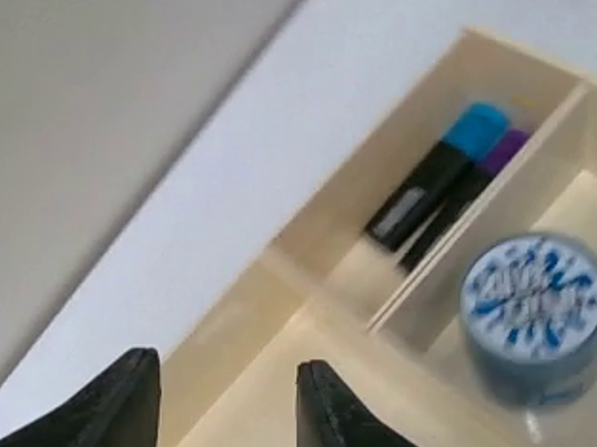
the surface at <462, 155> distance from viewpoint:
44.4 centimetres
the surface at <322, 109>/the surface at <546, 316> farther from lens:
the surface at <322, 109>
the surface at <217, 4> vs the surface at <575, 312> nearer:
the surface at <575, 312>
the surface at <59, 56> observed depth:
41.3 centimetres
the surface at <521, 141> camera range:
44.0 centimetres
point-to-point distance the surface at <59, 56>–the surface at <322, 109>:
18.1 centimetres
